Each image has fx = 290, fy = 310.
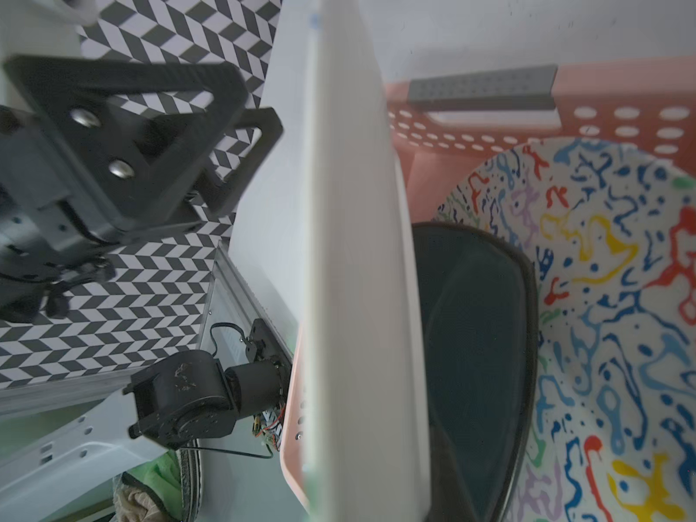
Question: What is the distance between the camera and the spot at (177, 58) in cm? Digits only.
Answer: 44.2

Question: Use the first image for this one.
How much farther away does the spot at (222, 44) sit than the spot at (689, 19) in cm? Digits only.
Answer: 31.9

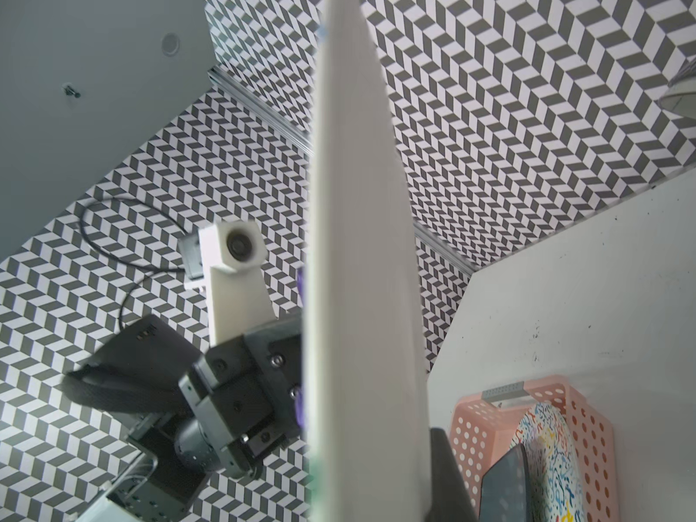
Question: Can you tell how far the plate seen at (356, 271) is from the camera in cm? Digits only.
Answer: 6.3

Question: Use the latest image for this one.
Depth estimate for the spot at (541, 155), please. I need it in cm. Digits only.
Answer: 48.5

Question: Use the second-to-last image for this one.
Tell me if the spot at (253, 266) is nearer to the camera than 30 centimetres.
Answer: no

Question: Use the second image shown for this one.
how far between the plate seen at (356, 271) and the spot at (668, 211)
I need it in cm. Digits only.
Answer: 53.6

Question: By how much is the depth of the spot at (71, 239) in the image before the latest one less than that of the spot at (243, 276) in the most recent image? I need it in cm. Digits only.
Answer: 7.7

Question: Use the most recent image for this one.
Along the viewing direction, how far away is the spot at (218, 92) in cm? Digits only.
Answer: 85.6

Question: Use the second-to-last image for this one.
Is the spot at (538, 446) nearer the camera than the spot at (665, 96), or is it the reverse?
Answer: spot at (538, 446)

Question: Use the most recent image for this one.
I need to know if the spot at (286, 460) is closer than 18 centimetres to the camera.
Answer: yes

